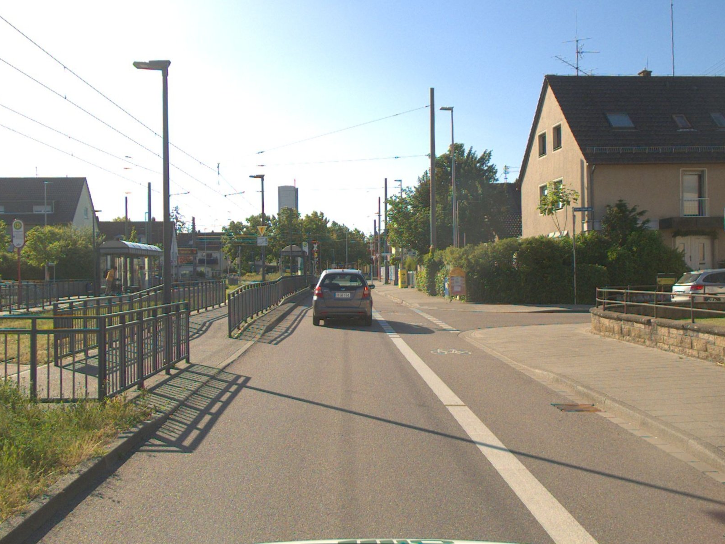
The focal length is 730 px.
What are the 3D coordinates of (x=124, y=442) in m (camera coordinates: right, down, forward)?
(-2.00, 1.37, 6.15)

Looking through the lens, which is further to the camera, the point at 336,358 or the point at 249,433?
the point at 336,358

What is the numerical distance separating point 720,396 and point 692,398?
0.96 ft

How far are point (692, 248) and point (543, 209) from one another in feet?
25.9

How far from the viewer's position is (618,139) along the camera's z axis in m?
33.6

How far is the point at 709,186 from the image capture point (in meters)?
33.3

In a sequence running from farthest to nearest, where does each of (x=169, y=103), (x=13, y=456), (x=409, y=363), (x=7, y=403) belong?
(x=409, y=363)
(x=169, y=103)
(x=7, y=403)
(x=13, y=456)

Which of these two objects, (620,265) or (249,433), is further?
(620,265)

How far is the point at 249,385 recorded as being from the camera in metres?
9.84

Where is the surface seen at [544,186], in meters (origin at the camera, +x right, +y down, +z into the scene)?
(9.58, -4.28, 38.56)

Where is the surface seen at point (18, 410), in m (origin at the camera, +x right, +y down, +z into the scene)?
(-2.84, 1.09, 6.02)

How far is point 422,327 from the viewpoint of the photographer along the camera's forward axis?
19755 millimetres

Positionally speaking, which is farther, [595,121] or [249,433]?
[595,121]

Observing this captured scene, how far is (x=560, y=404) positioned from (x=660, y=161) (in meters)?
26.9

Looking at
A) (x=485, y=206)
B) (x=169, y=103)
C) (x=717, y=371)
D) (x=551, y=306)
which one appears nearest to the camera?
(x=717, y=371)

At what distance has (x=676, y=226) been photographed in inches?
1303

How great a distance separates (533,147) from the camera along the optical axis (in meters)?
39.6

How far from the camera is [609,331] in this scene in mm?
15539

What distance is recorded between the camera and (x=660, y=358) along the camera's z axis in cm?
1166

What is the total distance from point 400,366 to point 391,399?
3.04 metres

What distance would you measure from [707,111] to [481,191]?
14.5m

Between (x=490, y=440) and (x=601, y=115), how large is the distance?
31202 millimetres

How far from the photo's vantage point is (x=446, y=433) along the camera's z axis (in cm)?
700
